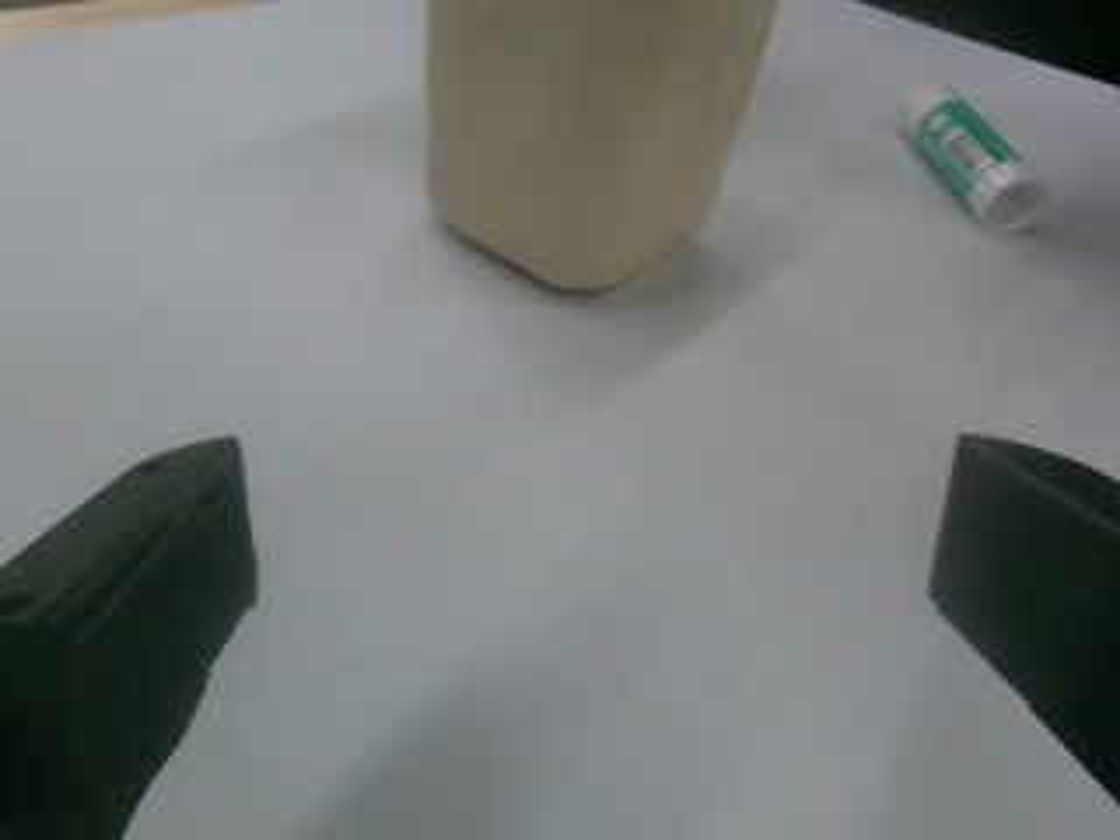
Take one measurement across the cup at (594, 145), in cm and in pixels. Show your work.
Actual size ≈ 9.5 cm
Edge pixels: (428, 145), (733, 145)
Size in pixels = 733 − 428 = 305 px
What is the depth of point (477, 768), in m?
0.14
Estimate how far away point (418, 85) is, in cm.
34.5
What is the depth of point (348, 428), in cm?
19.4
